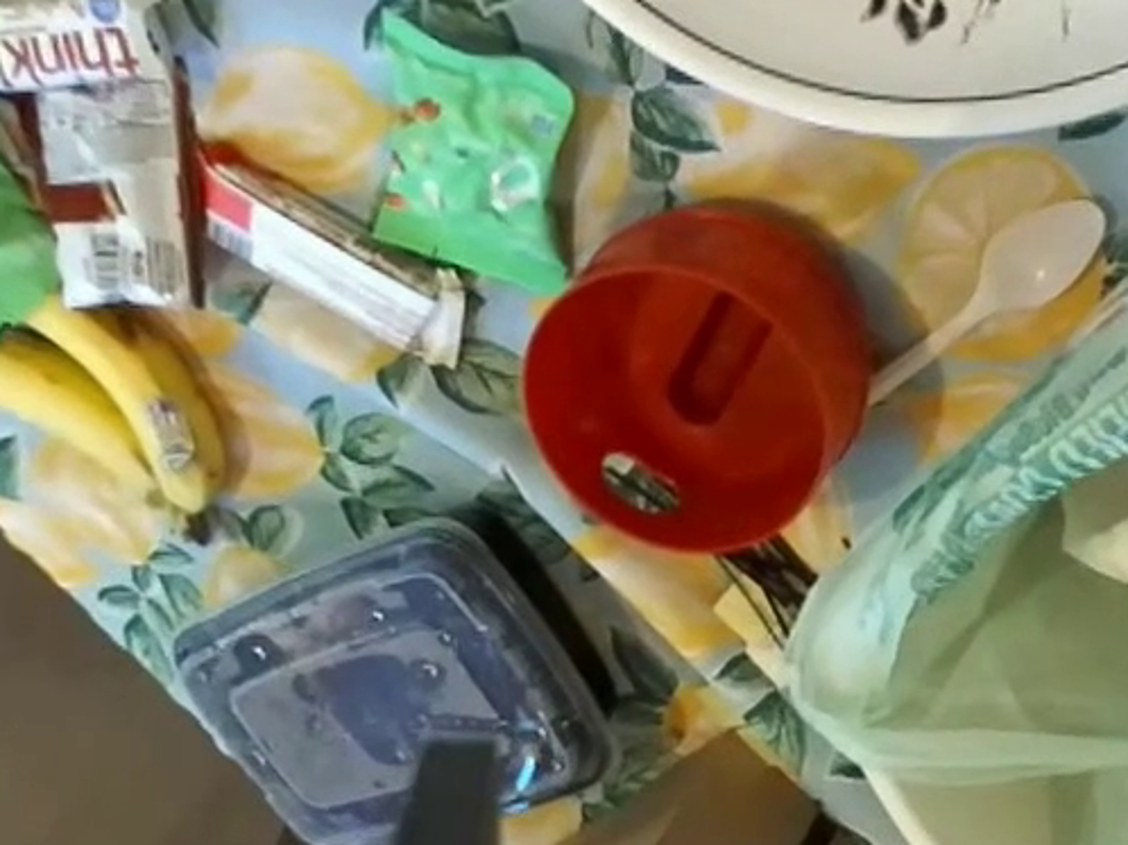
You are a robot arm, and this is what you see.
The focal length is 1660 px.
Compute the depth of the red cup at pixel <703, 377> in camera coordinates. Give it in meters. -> 0.670 meters.
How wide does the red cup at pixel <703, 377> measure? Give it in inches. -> 5.6 inches.
